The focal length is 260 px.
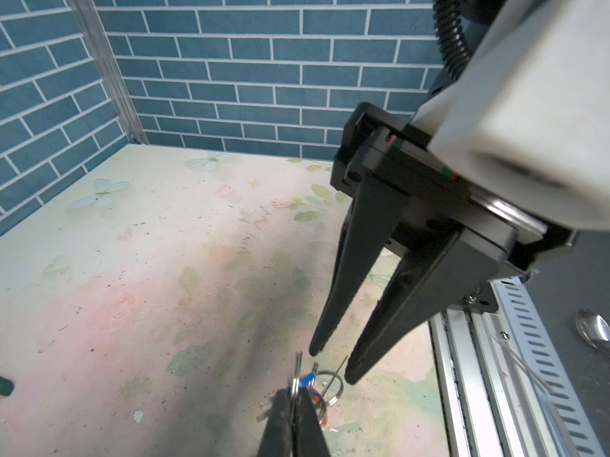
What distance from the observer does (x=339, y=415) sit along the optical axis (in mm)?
255

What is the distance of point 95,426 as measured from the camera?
236 mm

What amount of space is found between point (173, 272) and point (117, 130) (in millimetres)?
535

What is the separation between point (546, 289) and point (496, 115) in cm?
46.2

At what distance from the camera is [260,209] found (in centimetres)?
49.6

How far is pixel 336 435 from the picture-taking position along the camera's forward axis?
0.24 meters

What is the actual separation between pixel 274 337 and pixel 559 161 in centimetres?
31.0

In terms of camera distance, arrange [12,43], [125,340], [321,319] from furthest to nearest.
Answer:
[12,43], [125,340], [321,319]

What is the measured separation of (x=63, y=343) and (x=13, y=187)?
14.64 inches

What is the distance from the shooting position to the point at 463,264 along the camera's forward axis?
0.11 m

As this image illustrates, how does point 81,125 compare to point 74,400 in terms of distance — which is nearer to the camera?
point 74,400

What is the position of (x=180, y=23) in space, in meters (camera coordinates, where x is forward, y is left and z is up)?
(0.569, 0.267, 0.404)

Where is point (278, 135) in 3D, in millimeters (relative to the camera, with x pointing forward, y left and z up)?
(681, 73, 219)

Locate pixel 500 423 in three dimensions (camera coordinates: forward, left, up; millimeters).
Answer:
(260, -198, -185)

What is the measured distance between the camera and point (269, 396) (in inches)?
10.39

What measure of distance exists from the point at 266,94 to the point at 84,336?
559 mm

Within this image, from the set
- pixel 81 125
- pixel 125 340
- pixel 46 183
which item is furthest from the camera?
pixel 81 125

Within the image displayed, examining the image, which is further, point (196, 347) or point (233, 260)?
point (233, 260)

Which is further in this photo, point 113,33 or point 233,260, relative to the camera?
point 113,33

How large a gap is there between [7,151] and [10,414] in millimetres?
454

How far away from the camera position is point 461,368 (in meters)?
0.30

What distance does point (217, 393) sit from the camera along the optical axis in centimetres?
26.4

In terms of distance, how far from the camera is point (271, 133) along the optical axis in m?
0.68
